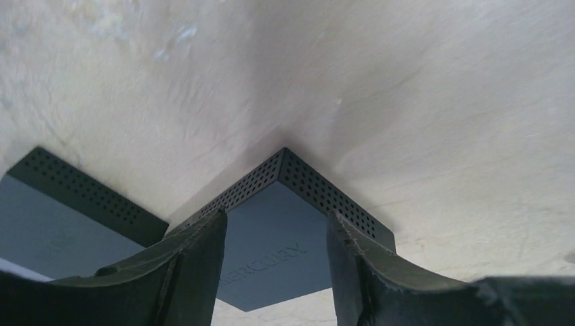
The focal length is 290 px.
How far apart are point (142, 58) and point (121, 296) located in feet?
0.371

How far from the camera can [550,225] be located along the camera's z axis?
0.168 m

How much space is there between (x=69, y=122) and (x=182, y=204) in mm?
83

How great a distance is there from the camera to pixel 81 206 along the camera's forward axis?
18.8cm

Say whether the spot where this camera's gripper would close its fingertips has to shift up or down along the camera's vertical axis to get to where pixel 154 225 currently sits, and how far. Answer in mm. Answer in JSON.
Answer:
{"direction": "down", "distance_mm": 21}

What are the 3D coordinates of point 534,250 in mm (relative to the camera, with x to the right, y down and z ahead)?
(157, 55, 186)

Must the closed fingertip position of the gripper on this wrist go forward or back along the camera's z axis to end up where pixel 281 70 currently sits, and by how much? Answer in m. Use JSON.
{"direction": "back", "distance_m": 0.023}

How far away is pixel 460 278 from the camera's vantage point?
0.733 feet

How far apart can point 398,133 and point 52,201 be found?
208 mm

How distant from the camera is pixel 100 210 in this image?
0.638ft

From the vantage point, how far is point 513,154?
0.138 m

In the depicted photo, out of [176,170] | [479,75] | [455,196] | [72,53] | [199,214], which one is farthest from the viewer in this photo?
[199,214]

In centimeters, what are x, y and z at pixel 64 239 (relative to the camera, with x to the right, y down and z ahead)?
(-17.0, 5.5, 21.6)

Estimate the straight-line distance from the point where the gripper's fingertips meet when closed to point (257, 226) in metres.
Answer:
0.024

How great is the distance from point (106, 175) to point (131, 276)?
16.2 cm

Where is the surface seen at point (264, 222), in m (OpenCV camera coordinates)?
(-0.016, 0.032, 0.163)

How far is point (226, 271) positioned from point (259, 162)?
0.309 feet

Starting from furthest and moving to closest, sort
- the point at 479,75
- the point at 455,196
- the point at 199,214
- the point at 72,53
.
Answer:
the point at 199,214, the point at 455,196, the point at 72,53, the point at 479,75

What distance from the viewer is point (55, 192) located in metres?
0.180

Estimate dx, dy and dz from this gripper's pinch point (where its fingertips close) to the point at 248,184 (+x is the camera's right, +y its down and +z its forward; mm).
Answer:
(-16, -14, 15)

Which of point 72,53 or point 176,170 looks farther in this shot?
point 176,170

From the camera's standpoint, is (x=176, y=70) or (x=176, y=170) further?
(x=176, y=170)

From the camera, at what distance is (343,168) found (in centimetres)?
16.1

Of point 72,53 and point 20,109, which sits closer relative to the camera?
point 72,53

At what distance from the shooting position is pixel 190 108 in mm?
147

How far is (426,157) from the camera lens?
0.481ft

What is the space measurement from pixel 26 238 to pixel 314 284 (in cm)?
22.4
